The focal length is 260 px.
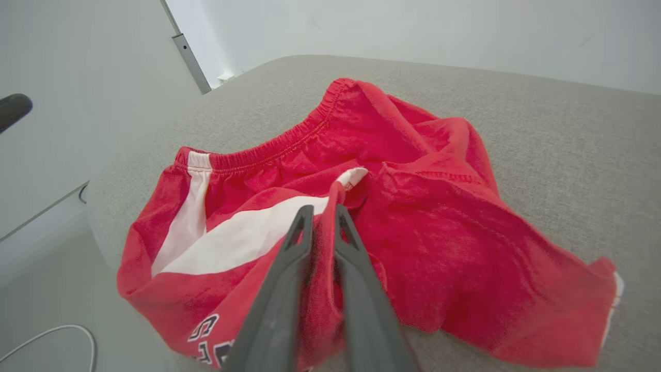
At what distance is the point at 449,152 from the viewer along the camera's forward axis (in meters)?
0.14

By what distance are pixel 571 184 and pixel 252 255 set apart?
0.713 feet

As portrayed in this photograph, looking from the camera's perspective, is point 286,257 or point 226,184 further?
point 226,184

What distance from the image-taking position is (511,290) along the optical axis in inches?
4.07

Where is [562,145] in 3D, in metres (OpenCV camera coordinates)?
(0.183, -0.047, 0.192)

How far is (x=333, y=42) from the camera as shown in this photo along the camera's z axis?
656 millimetres

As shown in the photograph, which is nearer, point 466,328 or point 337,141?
point 466,328

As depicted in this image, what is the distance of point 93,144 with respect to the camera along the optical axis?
81.6 cm

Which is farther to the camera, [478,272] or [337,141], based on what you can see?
[337,141]

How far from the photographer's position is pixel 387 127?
6.94 inches

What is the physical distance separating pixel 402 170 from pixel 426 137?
0.05 metres

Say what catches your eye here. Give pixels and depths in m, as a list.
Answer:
- garment (438, 206): 0.120 m

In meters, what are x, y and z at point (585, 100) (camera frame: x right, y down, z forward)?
(0.247, -0.101, 0.231)

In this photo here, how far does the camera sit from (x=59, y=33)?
26.61 inches

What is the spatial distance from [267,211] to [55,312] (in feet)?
2.77

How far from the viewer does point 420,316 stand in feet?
0.41

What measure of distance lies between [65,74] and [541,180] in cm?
110.4

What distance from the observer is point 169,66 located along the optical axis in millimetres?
971
